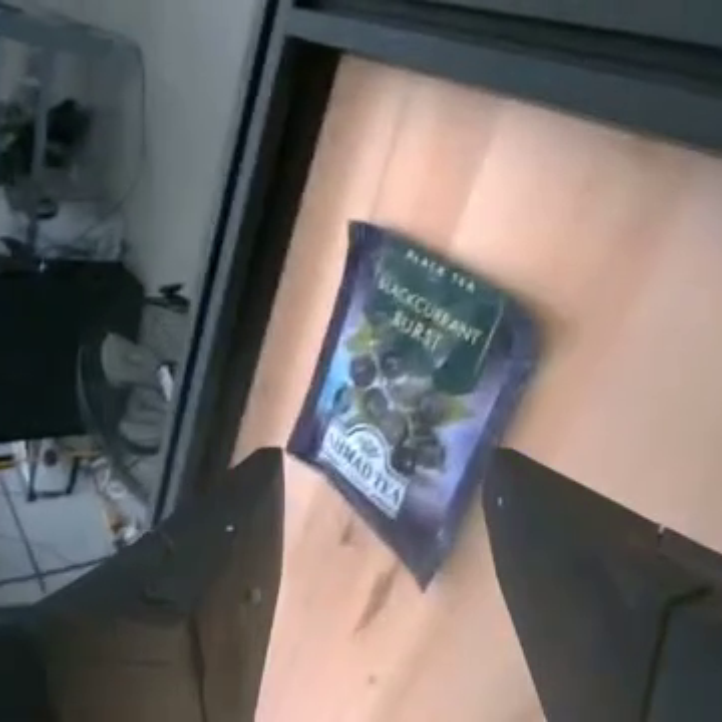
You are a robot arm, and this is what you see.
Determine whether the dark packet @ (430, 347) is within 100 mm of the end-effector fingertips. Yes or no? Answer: Yes.
